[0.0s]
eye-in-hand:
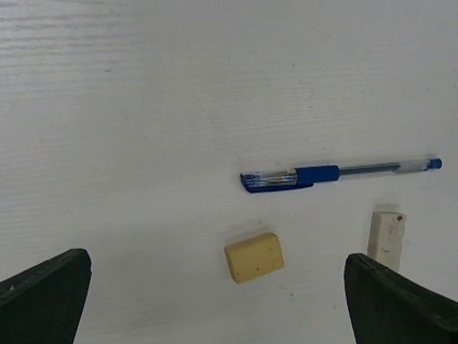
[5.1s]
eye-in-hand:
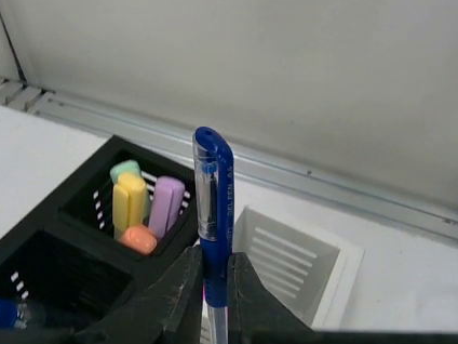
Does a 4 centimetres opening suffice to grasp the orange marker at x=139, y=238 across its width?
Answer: Yes.
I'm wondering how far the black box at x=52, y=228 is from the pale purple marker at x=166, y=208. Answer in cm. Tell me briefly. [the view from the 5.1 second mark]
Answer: ~8.1 centimetres
